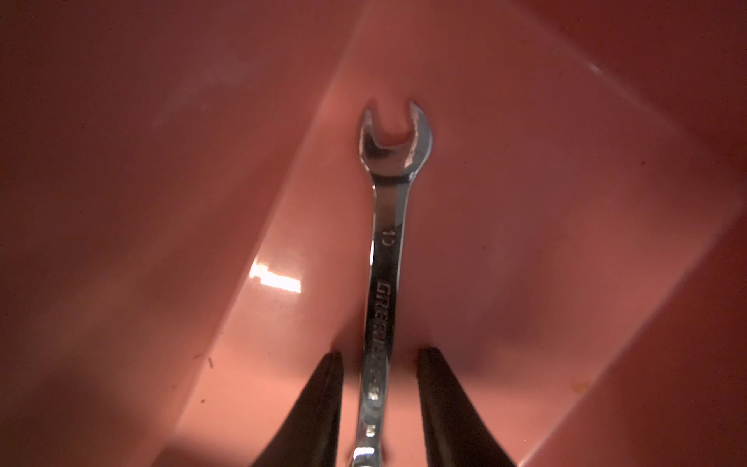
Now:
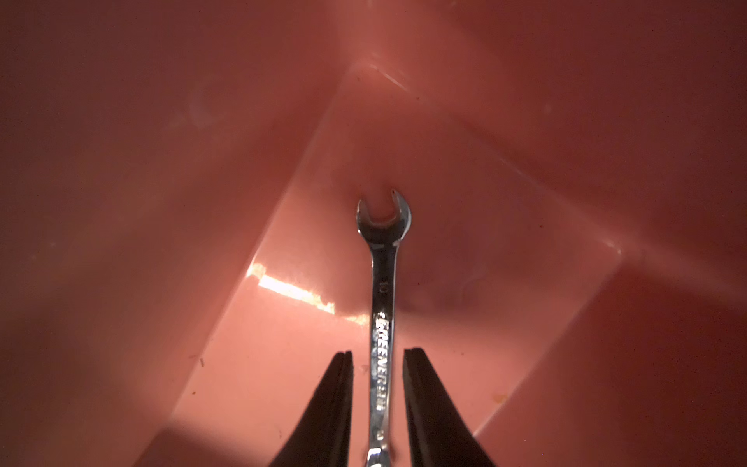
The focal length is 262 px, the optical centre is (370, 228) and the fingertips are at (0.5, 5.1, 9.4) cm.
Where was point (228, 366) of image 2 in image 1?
[237, 369]
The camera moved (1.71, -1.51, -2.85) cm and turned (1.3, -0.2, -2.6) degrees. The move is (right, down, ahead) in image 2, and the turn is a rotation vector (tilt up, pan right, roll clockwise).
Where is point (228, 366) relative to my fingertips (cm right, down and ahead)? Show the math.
In image 1: (237, 369)
Lens distortion: small
With the camera's turn undone = (237, 369) rotated by (-1.3, 0.2, 2.6) degrees = (230, 370)
Disparity in y = 370 - 366 = 4 px, too small to triangulate
Depth by eye ~ 12.0 cm
Right of the camera ~ -6.5 cm
Down from the camera ~ 5.9 cm
Offset = (right, down, depth) - fingertips = (-6.5, 5.9, 12.0) - (0.5, 5.1, 9.4) = (-7.0, 0.8, 2.6) cm
Between the fingers? no
